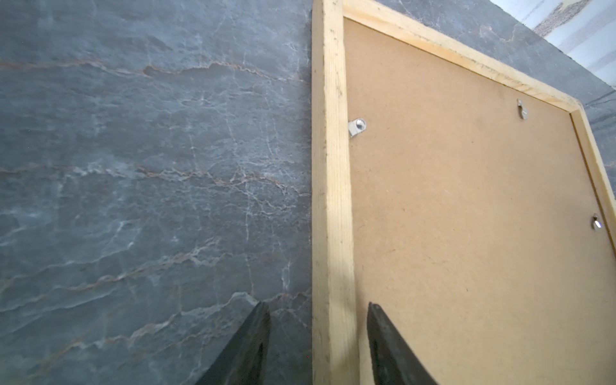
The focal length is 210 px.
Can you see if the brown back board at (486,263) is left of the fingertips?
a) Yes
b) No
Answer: b) No
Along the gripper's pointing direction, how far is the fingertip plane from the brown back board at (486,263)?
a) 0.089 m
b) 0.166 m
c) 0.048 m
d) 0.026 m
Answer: c) 0.048 m
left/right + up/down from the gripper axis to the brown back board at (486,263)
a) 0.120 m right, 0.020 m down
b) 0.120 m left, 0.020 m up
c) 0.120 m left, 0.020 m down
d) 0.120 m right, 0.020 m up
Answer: a) 0.120 m right, 0.020 m down
